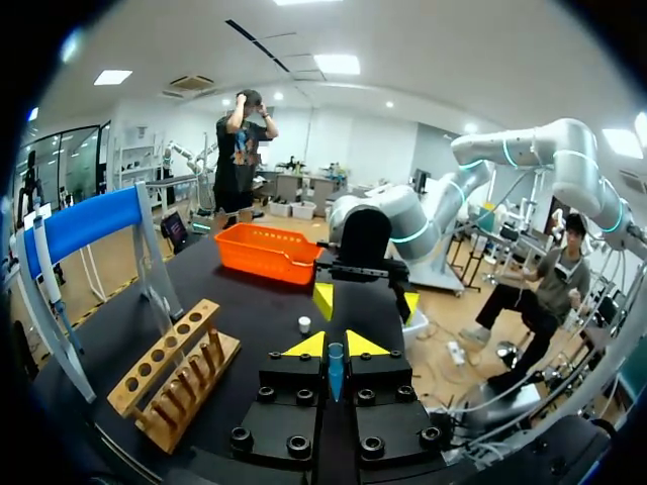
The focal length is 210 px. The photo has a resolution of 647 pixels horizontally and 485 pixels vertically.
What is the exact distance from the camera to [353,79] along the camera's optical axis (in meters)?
2.738

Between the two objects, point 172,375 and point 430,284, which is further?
point 430,284

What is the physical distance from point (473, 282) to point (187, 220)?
4.179 metres

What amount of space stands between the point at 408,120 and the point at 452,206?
513.1cm

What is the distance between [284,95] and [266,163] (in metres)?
1.950

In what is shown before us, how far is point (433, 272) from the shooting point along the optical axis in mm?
2279

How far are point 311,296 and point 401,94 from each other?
12.469ft

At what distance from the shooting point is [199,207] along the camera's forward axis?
8.238 feet

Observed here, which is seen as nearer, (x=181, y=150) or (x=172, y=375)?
(x=172, y=375)

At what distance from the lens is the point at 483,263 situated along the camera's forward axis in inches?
126.96

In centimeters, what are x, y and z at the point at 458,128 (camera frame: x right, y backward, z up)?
(286.7, -373.3, 286.3)

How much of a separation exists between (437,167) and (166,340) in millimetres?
5714

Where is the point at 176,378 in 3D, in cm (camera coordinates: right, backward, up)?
(-23.9, -21.7, -19.0)

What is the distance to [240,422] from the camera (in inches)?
7.91

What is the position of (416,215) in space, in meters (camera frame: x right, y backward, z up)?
(0.173, -0.427, 0.078)

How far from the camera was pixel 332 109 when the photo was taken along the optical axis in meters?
4.383

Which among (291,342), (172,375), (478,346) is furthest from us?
(478,346)

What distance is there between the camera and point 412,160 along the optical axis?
4667mm

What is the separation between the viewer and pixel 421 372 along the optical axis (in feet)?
3.737

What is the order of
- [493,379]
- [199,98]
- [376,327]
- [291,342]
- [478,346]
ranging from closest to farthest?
[291,342] → [376,327] → [493,379] → [478,346] → [199,98]

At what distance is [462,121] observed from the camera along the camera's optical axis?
3205mm

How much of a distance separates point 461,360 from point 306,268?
4.503 ft

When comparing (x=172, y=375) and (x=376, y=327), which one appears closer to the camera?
(x=172, y=375)
